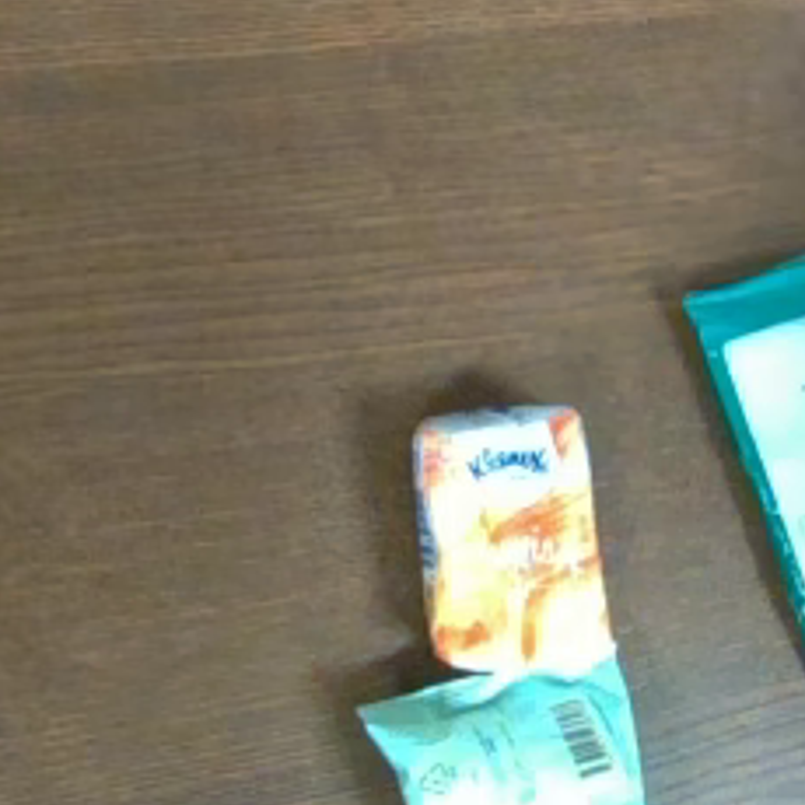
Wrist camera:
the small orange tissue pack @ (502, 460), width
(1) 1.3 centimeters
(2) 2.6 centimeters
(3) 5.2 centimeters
3
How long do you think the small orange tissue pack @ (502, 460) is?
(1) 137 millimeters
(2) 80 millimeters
2
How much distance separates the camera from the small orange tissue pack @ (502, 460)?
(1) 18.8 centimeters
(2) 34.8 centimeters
2
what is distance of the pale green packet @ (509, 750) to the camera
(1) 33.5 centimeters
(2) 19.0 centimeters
1
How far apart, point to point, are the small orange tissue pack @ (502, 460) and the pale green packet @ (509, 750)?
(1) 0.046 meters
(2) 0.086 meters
2
